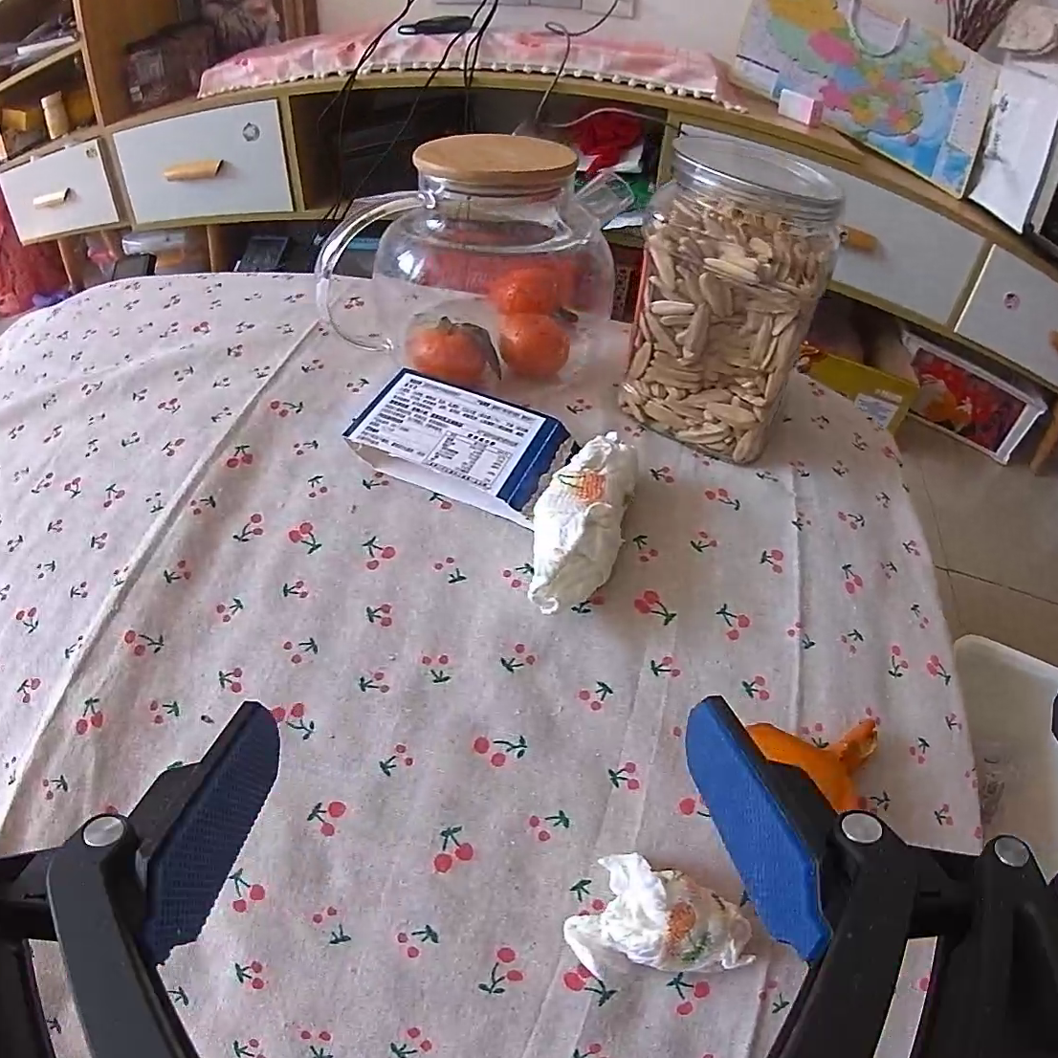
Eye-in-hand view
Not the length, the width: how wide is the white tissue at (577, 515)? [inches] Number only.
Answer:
1.5
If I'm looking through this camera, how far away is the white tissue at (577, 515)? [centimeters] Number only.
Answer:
23.5
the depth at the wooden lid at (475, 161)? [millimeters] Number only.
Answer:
239
